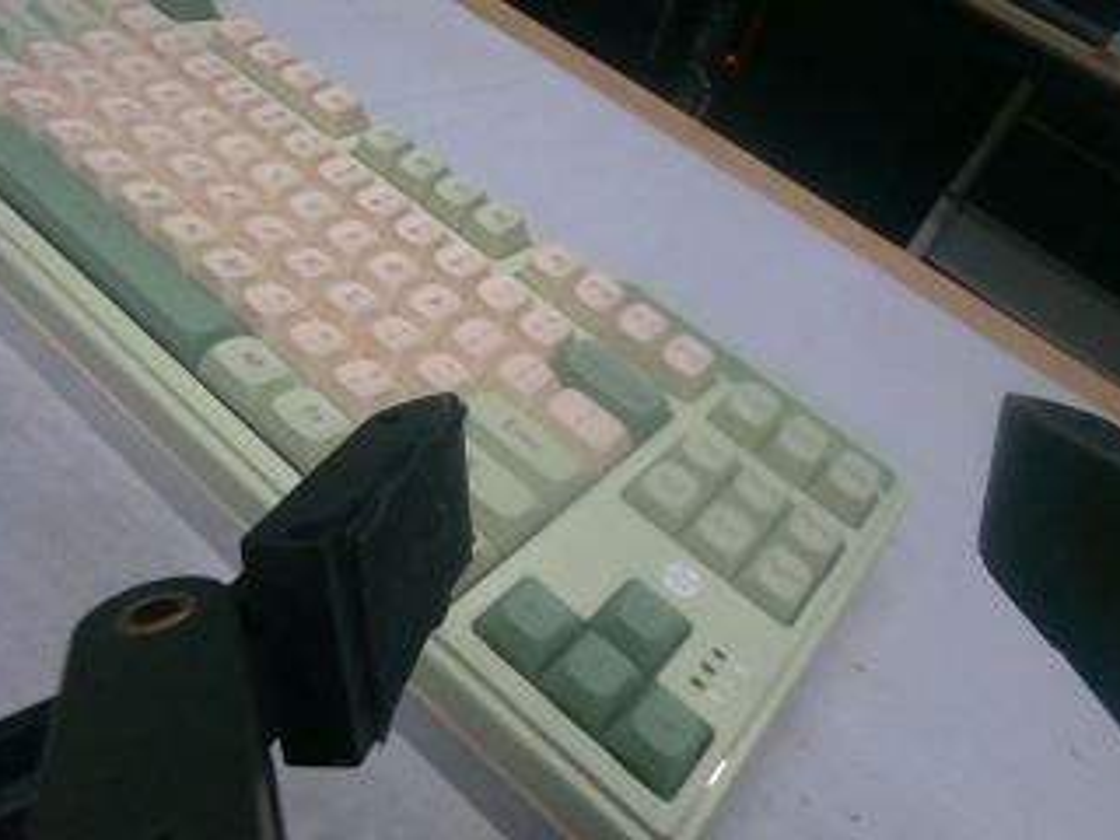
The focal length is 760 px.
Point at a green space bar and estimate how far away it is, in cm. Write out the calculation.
Location: (141, 278)
Endpoints: (68, 257), (111, 211)
Size in pixels = √((111 - 68)² + (257 - 211)²) = 63 px
Actual size ≈ 1.7 cm
Distance = focal length × actual size / size in pixels = 760 × 1.7 / 63 = 20.5 cm
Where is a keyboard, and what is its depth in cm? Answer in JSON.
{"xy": [232, 236], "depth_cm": 22.8}
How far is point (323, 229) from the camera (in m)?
0.24
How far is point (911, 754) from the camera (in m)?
0.21
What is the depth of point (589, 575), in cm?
19.0
